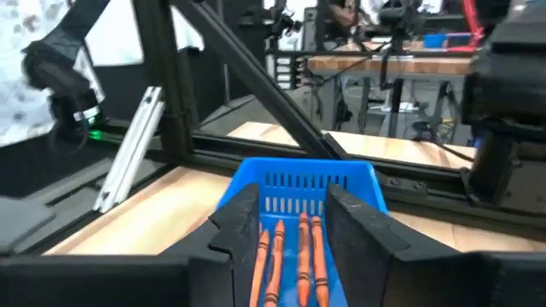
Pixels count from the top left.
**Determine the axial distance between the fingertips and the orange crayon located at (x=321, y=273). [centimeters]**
About 5.5 centimeters, forward only.

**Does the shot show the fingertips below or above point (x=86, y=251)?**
In the shot, the fingertips are above point (x=86, y=251).

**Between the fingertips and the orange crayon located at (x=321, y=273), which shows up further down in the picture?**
The orange crayon located at (x=321, y=273) is further down in the picture.

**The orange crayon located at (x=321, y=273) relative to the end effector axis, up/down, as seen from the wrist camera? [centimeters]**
Offset is 9.0 centimeters down.

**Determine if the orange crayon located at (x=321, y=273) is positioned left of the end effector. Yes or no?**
No

